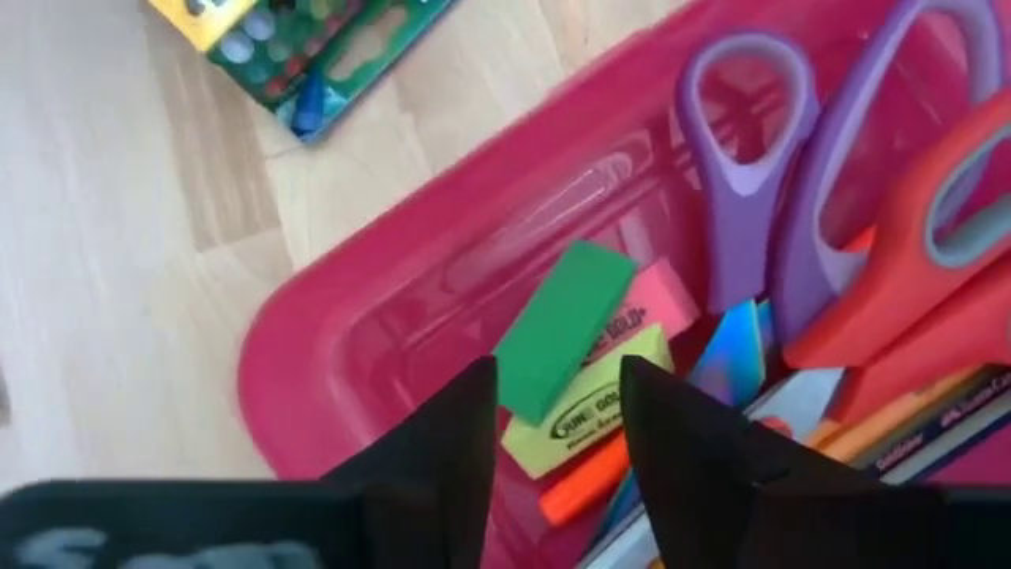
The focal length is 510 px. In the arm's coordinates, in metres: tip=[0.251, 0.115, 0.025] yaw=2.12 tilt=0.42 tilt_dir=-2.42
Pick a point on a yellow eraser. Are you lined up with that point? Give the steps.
Yellow eraser: at (585, 418)
Where the gripper would land: (557, 366)
Error right in the picture ≈ 0.007 m
Error up in the picture ≈ -0.014 m
Picture right, in the arm's axes = (cos(yaw), sin(yaw)) = (cos(2.12), sin(2.12)) = (-0.522, 0.853)
Picture up, in the arm's axes = (-sin(yaw), cos(yaw)) = (-0.853, -0.522)
Move = error right × picture right + error up × picture up = 0.007 × (-0.522, 0.853) + (-0.014) × (-0.853, -0.522) = (0.008, 0.013) m
Goal = tip + move = (0.251, 0.115) + (0.008, 0.013) = (0.259, 0.128) m
Length of the move = √(0.008² + 0.013²) = 0.015 m
Lined up (within 0.02 m)? 0.015 < 0.02, so yes
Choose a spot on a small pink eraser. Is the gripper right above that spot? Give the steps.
Small pink eraser: at (657, 302)
Where the gripper would land: (557, 366)
Error right in the picture ≈ 0.027 m
Error up in the picture ≈ 0.015 m
Picture right, in the arm's axes = (cos(yaw), sin(yaw)) = (cos(2.12), sin(2.12)) = (-0.522, 0.853)
Picture up, in the arm's axes = (-sin(yaw), cos(yaw)) = (-0.853, -0.522)
Move = error right × picture right + error up × picture up = 0.027 × (-0.522, 0.853) + 0.015 × (-0.853, -0.522) = (-0.027, 0.015) m
Goal = tip + move = (0.251, 0.115) + (-0.027, 0.015) = (0.224, 0.130) m
Length of the move = √((-0.027)² + 0.015²) = 0.031 m
Lined up (within 0.02 m)? 0.031 ≥ 0.02, so no
